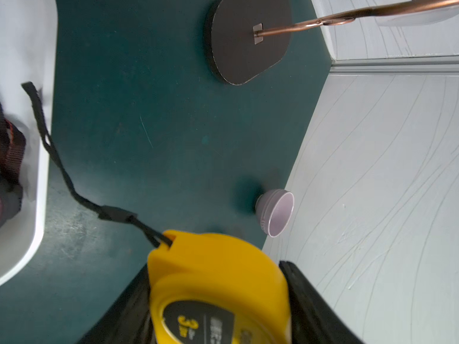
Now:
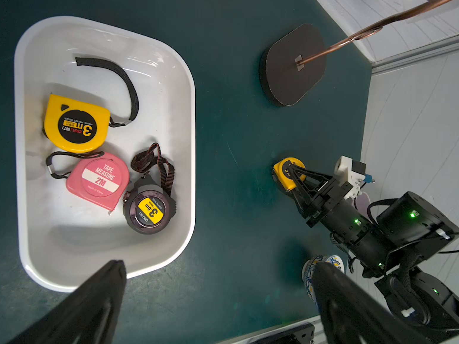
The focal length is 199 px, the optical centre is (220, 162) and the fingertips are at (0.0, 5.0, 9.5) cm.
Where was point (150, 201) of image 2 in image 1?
out of view
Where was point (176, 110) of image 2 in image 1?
[34, 46]
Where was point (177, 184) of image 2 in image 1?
[28, 164]
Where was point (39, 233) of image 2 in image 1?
out of view
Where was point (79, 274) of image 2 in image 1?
out of view
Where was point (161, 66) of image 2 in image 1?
out of view
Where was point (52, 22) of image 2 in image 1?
out of view
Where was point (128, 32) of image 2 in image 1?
out of view
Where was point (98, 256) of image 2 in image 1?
out of view
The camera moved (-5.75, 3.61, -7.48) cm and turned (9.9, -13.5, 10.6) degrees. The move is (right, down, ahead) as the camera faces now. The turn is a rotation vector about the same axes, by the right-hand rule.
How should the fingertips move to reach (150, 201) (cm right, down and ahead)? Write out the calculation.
Same point in image 1: out of view, so can't triangulate
Estimated depth: about 24.9 cm
Right of the camera: about -8.7 cm
Down from the camera: about 4.6 cm
From the fingertips = (right, down, depth) - fingertips = (-8.7, 4.6, 24.9) - (0.0, 5.0, 9.5) = (-8.7, -0.4, 15.4) cm
Between the fingers? no
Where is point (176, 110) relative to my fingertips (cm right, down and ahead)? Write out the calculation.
Same point in image 1: (34, 46)
Lens distortion: small
With the camera's turn undone = (34, 46) rotated by (-9.9, 13.5, -10.6) degrees = (104, 126)
Shift in x = 104 - 176 = -72 px
Pixels from centre = 104 - 220 = -116 px
Depth = (focal length * move right - pixels from centre * move ahead) / shift = (199 * (-5.75) - (-116) * (-7.48)) / (-72) = (-1144.25 - 867.68) / (-72) = -2011.93 / (-72) = 27.9 cm
Right of the camera: about -6.2 cm
Down from the camera: about -6.7 cm
From the fingertips = (right, down, depth) - fingertips = (-6.2, -6.7, 27.9) - (0.0, 5.0, 9.5) = (-6.2, -11.7, 18.4) cm
Between the fingers? no
